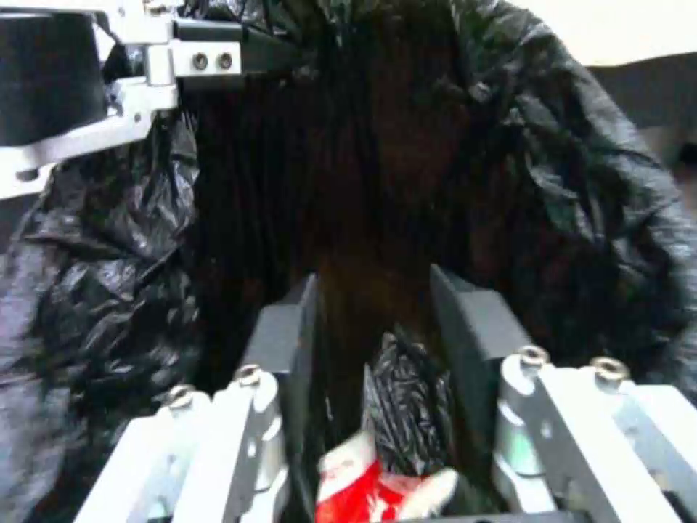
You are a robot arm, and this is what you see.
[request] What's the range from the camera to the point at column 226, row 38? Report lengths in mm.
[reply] Around 167 mm.
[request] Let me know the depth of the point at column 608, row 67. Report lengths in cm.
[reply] It's roughly 63.4 cm from the lens.
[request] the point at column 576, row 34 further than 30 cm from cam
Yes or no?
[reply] Yes
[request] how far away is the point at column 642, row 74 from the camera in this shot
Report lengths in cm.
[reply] Approximately 67.9 cm.
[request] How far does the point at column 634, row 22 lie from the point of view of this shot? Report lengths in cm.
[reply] 58.9 cm, roughly.
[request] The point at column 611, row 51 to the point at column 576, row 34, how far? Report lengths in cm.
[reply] They're about 9.7 cm apart.
